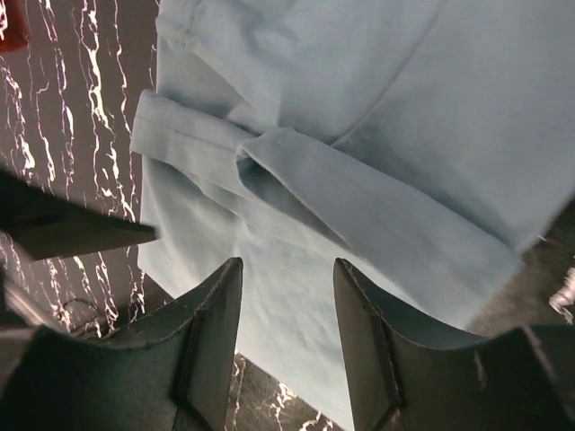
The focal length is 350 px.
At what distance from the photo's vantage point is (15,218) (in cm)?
16.8

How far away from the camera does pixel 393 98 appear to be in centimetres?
16.0

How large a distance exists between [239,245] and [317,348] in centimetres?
8.4

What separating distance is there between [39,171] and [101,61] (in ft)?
0.693

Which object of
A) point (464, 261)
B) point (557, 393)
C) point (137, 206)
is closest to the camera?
point (557, 393)

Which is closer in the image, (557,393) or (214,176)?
(557,393)

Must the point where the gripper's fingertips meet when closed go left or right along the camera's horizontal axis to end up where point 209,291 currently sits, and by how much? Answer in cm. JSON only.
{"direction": "left", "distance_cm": 2.2}

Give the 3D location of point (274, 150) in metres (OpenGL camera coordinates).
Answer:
(-0.008, 0.031, -0.159)

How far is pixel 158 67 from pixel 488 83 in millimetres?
198

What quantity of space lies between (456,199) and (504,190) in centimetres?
1.9

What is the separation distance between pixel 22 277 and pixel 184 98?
563 mm

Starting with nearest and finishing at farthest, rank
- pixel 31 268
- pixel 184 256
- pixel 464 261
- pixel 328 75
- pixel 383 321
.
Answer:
pixel 383 321
pixel 464 261
pixel 328 75
pixel 184 256
pixel 31 268

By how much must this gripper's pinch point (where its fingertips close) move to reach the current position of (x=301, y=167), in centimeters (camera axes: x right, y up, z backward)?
(0.6, 4.3, -0.9)

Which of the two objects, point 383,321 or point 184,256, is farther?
point 184,256

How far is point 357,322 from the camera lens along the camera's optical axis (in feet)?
0.328

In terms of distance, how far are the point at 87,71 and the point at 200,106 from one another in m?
0.151

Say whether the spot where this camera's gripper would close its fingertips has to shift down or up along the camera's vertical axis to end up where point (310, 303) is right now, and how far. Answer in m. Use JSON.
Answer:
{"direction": "down", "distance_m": 0.032}

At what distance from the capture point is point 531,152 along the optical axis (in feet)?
0.470

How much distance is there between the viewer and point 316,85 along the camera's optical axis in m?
0.168

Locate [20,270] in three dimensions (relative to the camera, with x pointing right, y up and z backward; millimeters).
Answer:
(-461, -87, -592)

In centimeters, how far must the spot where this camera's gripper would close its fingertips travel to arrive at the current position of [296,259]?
6.3

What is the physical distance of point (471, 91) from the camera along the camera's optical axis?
148mm

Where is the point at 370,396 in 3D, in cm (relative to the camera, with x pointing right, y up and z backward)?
(1.9, -4.2, -8.4)

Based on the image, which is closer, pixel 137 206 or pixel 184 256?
pixel 184 256

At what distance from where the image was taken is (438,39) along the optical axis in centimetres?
14.8

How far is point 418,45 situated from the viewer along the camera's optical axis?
151 mm

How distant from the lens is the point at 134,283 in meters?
0.379
